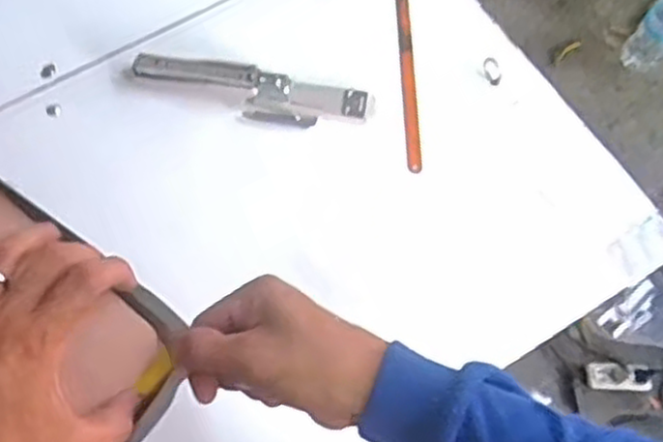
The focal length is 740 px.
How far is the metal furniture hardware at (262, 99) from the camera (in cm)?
65.2
